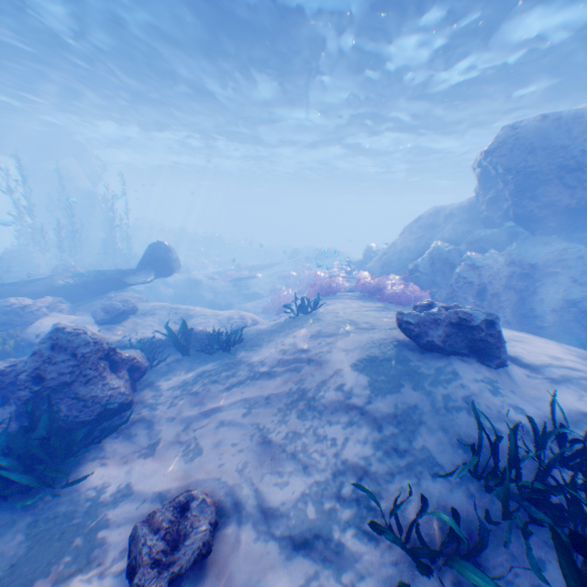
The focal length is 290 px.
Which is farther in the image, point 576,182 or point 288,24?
point 288,24

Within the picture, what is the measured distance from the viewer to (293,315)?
10617mm

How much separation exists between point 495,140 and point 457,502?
11.9 m

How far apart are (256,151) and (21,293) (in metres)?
25.4

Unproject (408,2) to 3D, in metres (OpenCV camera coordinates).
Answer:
(4.15, -10.50, 10.59)

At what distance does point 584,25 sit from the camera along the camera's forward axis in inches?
440

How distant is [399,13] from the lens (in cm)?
1112

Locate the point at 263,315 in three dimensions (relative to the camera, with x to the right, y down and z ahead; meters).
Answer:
(-1.91, 1.38, 18.77)

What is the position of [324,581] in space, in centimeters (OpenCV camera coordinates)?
(34, 322, 329)

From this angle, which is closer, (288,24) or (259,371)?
(259,371)

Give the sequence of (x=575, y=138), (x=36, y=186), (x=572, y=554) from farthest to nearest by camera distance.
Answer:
(x=36, y=186) > (x=575, y=138) > (x=572, y=554)

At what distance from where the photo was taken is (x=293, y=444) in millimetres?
4855

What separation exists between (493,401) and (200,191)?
70.8 metres

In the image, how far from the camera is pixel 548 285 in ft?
34.9

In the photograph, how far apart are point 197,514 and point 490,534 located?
3.67m

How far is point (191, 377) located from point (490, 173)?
1317cm

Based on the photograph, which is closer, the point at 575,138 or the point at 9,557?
the point at 9,557

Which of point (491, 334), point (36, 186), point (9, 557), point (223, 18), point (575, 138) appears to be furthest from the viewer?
point (36, 186)

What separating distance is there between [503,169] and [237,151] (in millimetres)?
27394

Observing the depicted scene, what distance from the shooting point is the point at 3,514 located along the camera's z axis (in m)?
4.32

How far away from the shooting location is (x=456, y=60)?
45.4 ft

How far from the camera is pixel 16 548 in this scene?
3.85 m

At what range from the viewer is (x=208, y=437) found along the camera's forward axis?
536 centimetres
